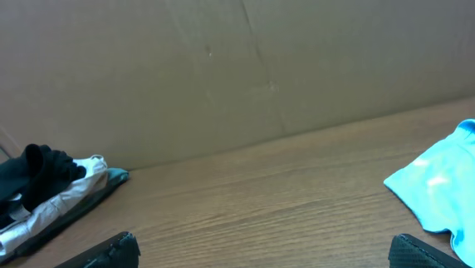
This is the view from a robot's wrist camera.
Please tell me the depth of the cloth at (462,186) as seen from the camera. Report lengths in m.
roughly 0.336 m
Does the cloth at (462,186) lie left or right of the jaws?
right
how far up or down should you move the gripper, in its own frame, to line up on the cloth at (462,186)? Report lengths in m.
down: 0.112 m
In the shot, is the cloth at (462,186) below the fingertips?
no
